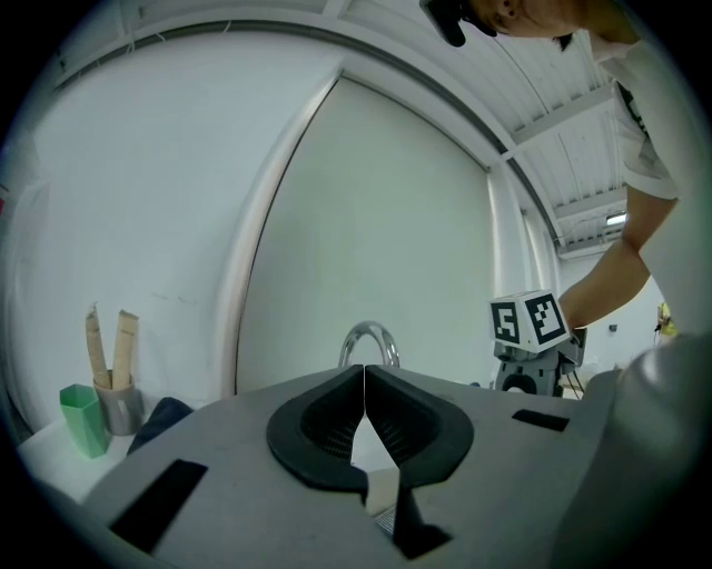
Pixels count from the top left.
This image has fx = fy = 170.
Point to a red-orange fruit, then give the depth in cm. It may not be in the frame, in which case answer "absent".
absent

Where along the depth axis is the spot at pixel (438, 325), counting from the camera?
67.6 cm

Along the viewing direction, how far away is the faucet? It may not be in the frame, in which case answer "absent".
25.2 cm

